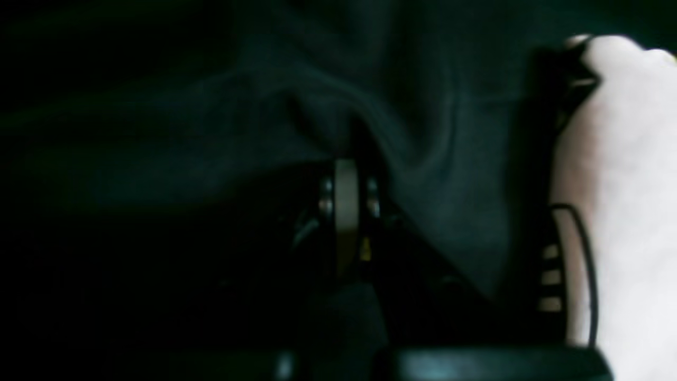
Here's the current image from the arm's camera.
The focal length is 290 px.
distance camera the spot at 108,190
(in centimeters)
About 11.1 centimeters
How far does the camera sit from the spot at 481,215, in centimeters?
About 12.6 centimeters
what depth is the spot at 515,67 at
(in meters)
About 0.124 meters
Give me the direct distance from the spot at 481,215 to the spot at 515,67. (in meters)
About 0.066 meters
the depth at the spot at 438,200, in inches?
About 4.8 inches
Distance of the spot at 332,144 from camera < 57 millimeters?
No
